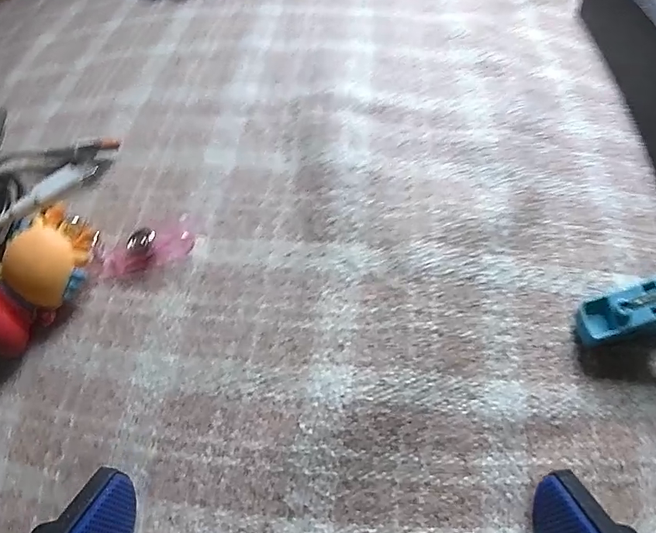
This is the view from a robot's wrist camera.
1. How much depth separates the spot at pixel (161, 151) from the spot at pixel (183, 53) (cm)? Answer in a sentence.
Relative to the camera, the spot at pixel (183, 53) is deeper than the spot at pixel (161, 151) by 4.8 cm.
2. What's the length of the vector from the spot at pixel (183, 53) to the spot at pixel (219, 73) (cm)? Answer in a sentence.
The straight-line distance between the spot at pixel (183, 53) and the spot at pixel (219, 73) is 3.8 cm.
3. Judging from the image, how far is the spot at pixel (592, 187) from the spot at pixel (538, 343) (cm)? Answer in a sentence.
Measured in 3D, the distance from the spot at pixel (592, 187) to the spot at pixel (538, 343) is 8.5 cm.
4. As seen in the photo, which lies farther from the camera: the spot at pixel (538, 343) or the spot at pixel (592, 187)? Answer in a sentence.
Checking the spot at pixel (538, 343) against the spot at pixel (592, 187), the farther from the camera turns out to be the spot at pixel (592, 187).
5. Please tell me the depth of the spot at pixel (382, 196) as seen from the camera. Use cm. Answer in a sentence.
The picture puts the spot at pixel (382, 196) at a depth of 17.7 cm.
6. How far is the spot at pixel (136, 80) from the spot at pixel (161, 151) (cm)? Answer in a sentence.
The distance of the spot at pixel (136, 80) from the spot at pixel (161, 151) is about 7.0 cm.
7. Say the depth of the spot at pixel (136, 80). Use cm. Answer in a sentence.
The z-distance from the camera to the spot at pixel (136, 80) is 23.3 cm.
